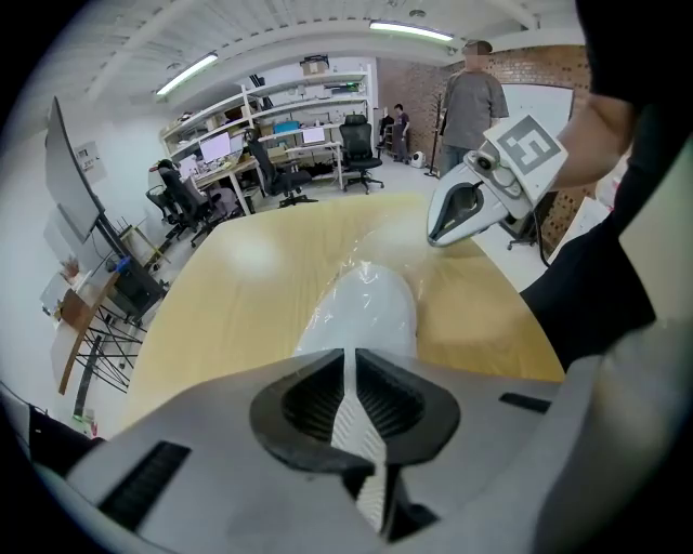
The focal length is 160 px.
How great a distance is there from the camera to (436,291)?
0.643 feet

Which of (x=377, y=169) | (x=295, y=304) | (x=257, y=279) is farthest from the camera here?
(x=377, y=169)

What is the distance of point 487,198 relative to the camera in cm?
14.9

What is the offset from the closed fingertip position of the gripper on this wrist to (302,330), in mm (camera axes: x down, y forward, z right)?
(16, 67, -60)

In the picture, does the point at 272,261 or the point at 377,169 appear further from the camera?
the point at 377,169

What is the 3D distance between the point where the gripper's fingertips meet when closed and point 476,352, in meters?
0.137

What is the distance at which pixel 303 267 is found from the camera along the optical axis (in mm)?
247

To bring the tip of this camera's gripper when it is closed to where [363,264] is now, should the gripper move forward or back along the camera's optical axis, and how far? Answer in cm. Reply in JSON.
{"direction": "forward", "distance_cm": 13.0}

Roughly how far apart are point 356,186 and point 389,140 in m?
3.556

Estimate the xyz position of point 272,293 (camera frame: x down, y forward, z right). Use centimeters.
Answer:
(3.3, 21.7, -10.7)

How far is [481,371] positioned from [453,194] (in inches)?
8.24

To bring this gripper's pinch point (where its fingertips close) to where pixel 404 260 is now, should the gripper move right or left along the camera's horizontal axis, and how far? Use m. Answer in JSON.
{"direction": "right", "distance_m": 0.078}

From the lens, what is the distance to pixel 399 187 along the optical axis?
2.502 metres

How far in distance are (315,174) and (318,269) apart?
3.094 metres

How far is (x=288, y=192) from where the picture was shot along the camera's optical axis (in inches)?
77.48

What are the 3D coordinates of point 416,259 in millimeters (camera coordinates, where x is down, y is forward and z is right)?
(-17, 239, 104)

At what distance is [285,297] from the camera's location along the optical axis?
21.1cm

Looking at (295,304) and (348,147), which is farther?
(348,147)

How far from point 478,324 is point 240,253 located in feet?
1.320

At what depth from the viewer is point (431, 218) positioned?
0.195 metres

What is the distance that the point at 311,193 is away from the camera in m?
2.527

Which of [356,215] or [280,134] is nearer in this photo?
[356,215]

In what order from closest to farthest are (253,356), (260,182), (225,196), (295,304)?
(253,356), (295,304), (225,196), (260,182)

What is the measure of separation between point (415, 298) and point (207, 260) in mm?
404

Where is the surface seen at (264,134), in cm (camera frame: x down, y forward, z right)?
(-239.3, 219.3, -146.8)

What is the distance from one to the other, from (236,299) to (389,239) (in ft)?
0.868

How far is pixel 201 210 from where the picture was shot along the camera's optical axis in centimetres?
161.8
